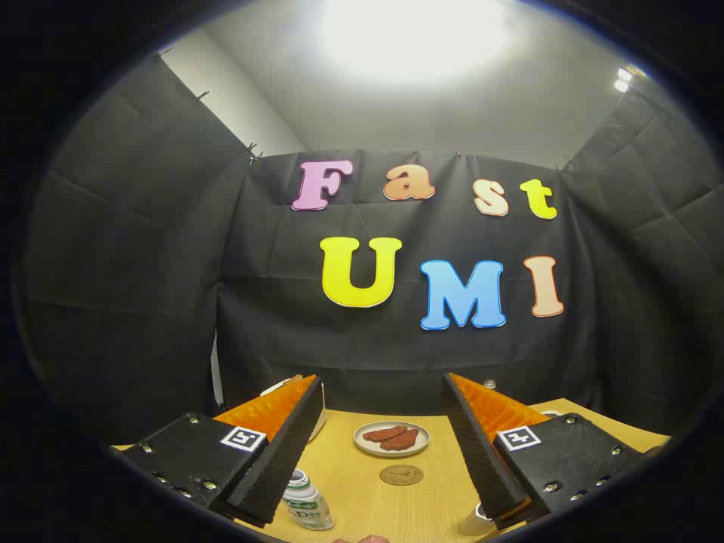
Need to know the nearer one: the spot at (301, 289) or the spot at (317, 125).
the spot at (301, 289)
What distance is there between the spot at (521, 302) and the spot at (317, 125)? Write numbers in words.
two hundred thirty-four centimetres
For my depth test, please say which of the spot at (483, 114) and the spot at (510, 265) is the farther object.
the spot at (483, 114)
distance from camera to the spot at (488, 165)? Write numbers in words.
ninety-eight centimetres
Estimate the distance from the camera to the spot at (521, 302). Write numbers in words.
seventy-eight centimetres
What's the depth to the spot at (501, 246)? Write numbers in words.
eighty-six centimetres
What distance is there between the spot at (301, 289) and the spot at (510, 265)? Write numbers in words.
eighty-two centimetres
